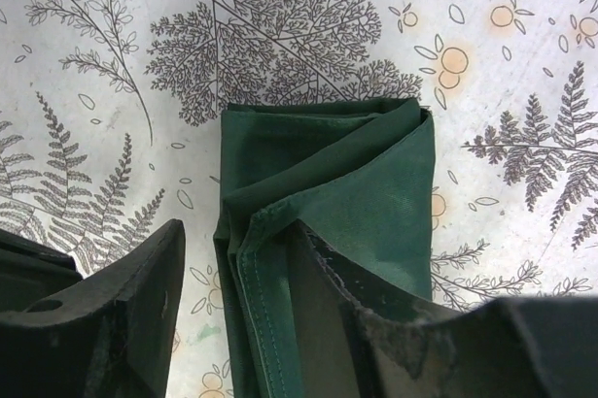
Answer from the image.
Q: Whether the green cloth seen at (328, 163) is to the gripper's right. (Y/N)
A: Y.
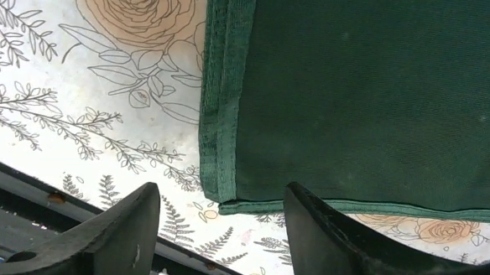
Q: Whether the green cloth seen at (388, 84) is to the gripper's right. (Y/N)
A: Y.
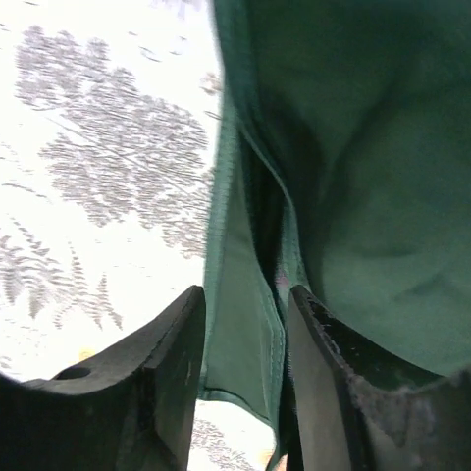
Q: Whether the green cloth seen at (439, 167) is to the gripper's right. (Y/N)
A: Y.
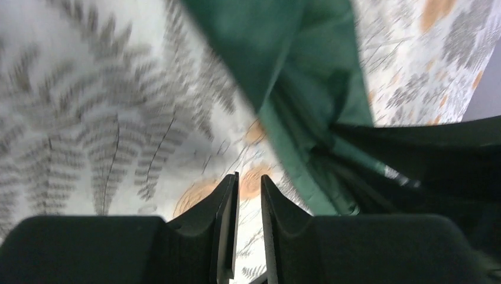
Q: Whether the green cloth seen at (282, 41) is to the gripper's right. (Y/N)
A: Y.
